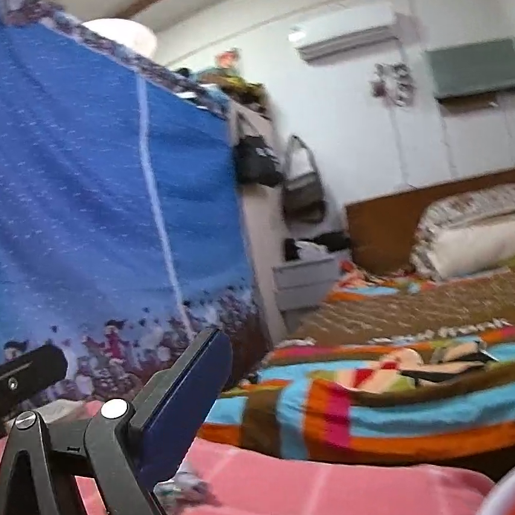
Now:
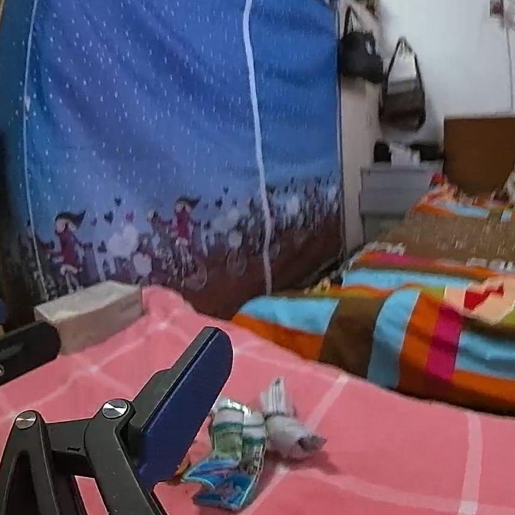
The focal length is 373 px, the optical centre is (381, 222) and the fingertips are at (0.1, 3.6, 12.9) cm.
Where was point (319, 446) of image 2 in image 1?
[208, 490]
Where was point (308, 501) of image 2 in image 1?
out of view
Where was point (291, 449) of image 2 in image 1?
[191, 494]
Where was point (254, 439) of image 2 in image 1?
[167, 489]
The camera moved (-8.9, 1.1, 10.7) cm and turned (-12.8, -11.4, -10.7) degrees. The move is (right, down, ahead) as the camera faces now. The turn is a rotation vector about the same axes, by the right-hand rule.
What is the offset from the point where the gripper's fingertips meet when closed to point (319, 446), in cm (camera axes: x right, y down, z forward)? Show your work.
Same point in image 1: (208, 490)
Lens distortion: too large to triangulate
Estimated depth ≈ 19.1 cm
Right of the camera ≈ -3.7 cm
Down from the camera ≈ 13.3 cm
From the fingertips = (right, down, depth) − fingertips = (-3.7, 13.3, 19.1) − (0.1, 3.6, 12.9) = (-3.8, 9.7, 6.2) cm
Would the fingertips close on that exact spot? no
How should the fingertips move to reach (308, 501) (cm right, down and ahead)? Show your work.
Same point in image 1: out of view, so can't triangulate
Estimated depth ≈ 14.9 cm
Right of the camera ≈ -3.7 cm
Down from the camera ≈ 14.3 cm
From the fingertips = (right, down, depth) − fingertips = (-3.7, 14.3, 14.9) − (0.1, 3.6, 12.9) = (-3.8, 10.7, 2.0) cm
Would the fingertips close on that exact spot? no
